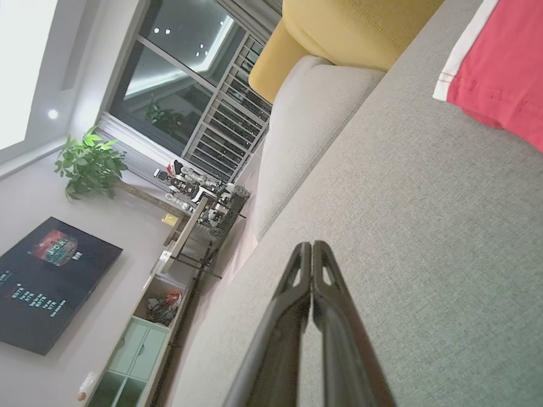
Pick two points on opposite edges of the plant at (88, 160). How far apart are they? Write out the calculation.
True size ≈ 70.0 cm
Opposite edges: (78, 139), (105, 195)
Size in pixels = √((105 − 78)² + (195 − 139)²) = 62 px
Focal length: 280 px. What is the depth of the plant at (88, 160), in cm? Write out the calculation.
Depth = focal length × true size / size in pixels = 280 × 70.0 / 62 = 316.1 cm
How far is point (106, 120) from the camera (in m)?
3.78
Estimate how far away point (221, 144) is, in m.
4.23
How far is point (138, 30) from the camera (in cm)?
340.5
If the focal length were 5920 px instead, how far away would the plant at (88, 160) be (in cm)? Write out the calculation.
Depth = focal length × true size / size in pixels = 5920 × 70.0 / 62 = 6683.9 cm
